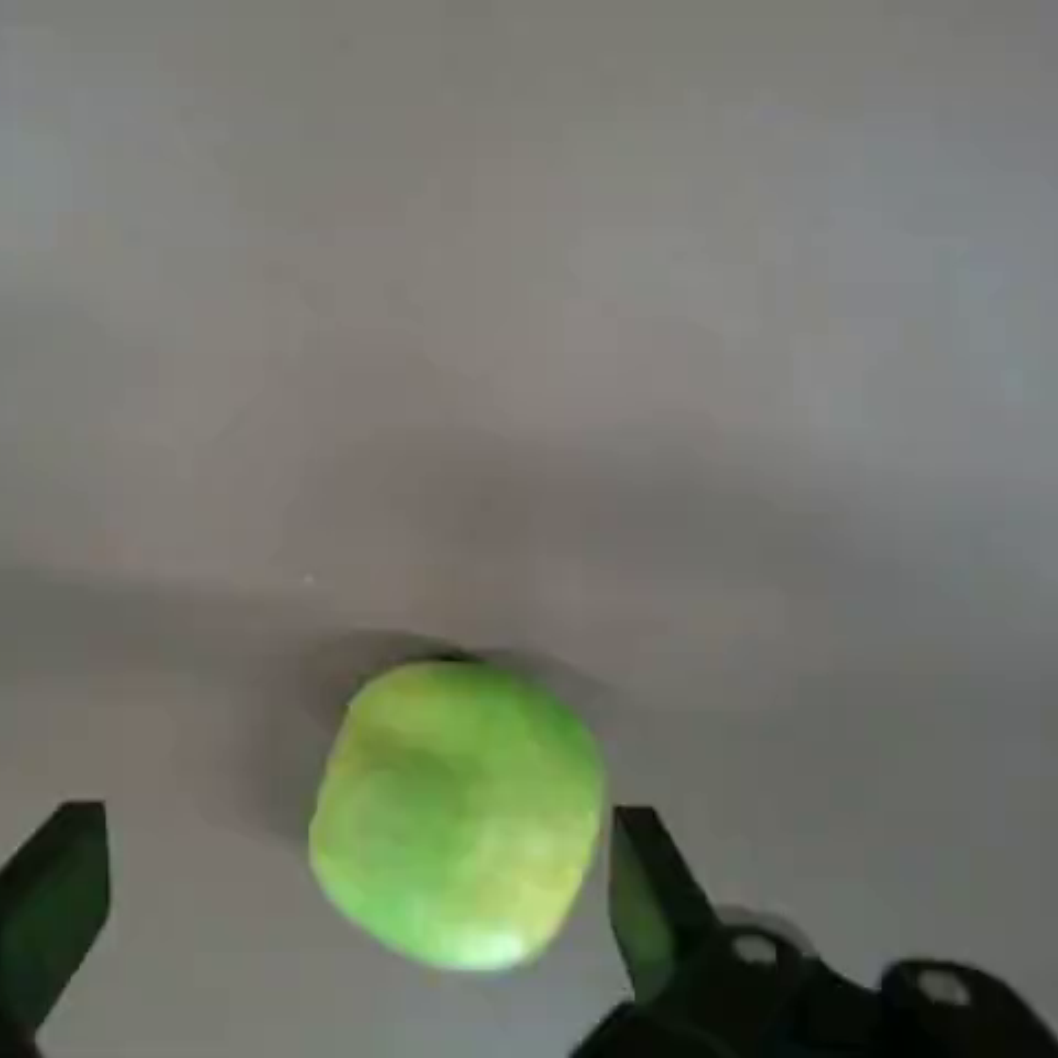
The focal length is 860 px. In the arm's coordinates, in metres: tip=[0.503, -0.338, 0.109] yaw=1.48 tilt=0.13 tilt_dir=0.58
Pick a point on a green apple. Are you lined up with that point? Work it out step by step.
Green apple: at (457, 821)
Spot straight below the gripper: (358, 624)
Error right in the picture ≈ 0.023 m
Error up in the picture ≈ -0.027 m
Picture right, in the arm's axes = (cos(yaw), sin(yaw)) = (cos(1.48), sin(1.48)) = (0.091, 0.996)
Picture up, in the arm's axes = (-sin(yaw), cos(yaw)) = (-0.996, 0.091)
Move = error right · picture right + error up · picture up = 0.023 · (0.091, 0.996) + (-0.027) · (-0.996, 0.091) = (0.029, 0.020) m
Target = tip + move = (0.503, -0.338) + (0.029, 0.020) = (0.532, -0.318) m
Length of the move = √(0.029² + 0.020²) = 0.035 m
Lined up (within 0.02 m)? 0.035 ≥ 0.02, so no
